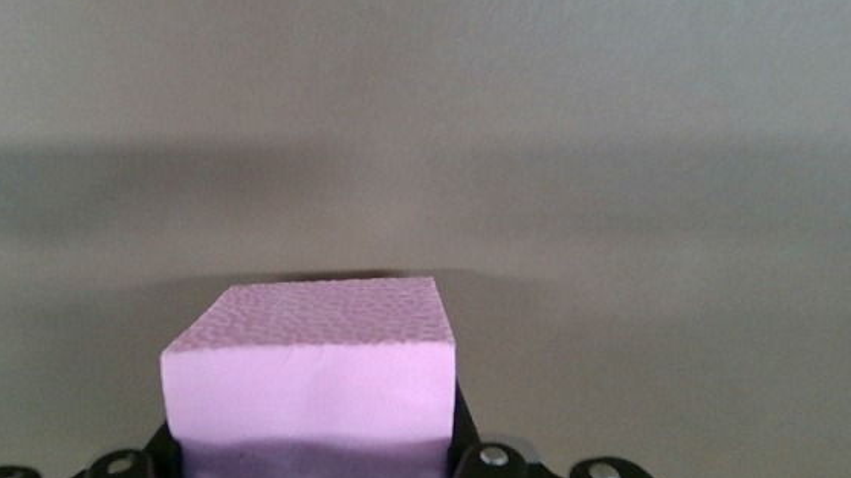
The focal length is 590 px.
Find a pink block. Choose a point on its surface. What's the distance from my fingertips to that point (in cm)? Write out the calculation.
Where the fingertips would meet: pixel (327, 397), depth ≈ 16.4 cm
Pink block: pixel (309, 390), depth ≈ 12.0 cm
Forward = object depth − fingertip depth = 12.0 − 16.4 = -4.4 cm
Right of the fingertips ≈ -0.1 cm
Down from the fingertips ≈ -1.8 cm
Distance = √(forward² + right² + down²) = √((-4.4)² + (-0.1)² + (-1.8)²) = 4.8 cm
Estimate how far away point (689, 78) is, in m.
0.174
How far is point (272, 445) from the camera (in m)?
0.121
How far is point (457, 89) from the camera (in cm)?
17.8
